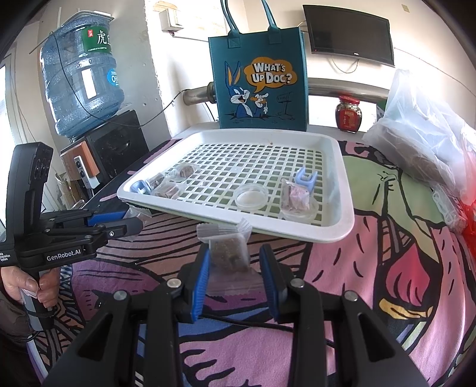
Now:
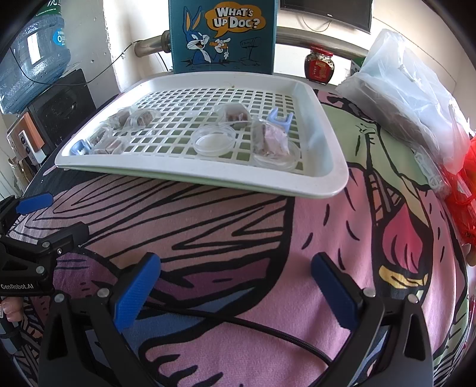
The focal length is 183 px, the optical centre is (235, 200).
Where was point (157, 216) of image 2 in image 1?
hidden
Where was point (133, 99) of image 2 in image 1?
[186, 149]
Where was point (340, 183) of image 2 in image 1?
[344, 230]
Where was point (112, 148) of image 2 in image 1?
[170, 193]
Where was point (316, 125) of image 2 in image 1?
[335, 181]
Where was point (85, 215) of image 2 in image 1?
[143, 241]
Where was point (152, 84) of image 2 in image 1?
[202, 136]
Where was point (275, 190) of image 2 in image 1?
[294, 236]
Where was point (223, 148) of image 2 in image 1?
[258, 204]
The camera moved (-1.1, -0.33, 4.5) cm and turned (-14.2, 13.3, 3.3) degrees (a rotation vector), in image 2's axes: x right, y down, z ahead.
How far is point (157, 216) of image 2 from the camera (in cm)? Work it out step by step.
Same point in image 1: hidden, so can't triangulate
Depth ~ 13.3 cm
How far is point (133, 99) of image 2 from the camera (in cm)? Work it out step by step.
Same point in image 1: (186, 149)
Lens distortion: too large to triangulate
Depth ~ 25.2 cm
